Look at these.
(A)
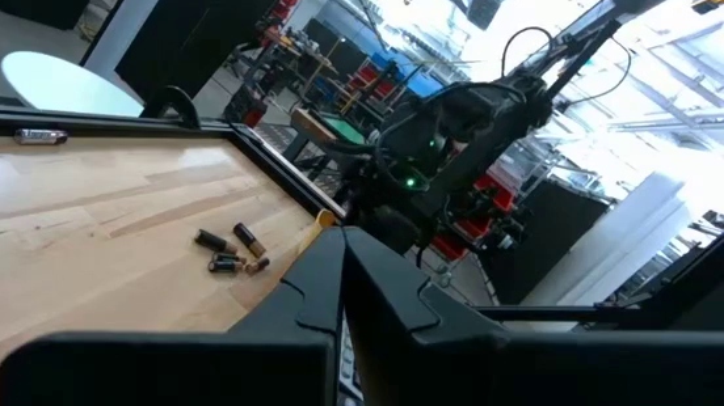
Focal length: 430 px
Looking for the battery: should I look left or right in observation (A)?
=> left
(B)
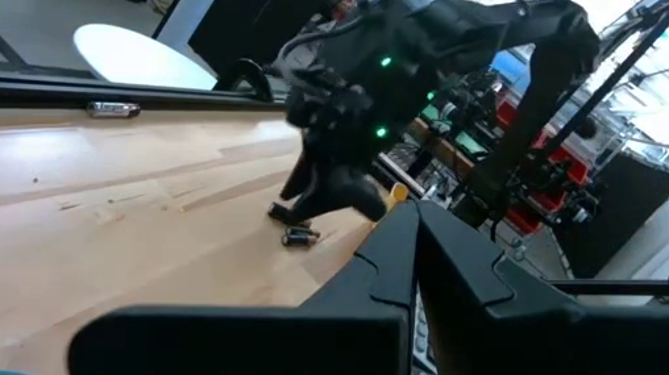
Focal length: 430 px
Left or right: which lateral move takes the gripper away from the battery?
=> right
